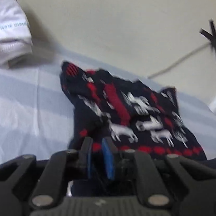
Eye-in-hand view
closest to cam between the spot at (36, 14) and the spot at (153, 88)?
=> spot at (36, 14)
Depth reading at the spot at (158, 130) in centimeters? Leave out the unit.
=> 41.0
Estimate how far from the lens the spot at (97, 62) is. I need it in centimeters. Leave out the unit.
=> 59.6
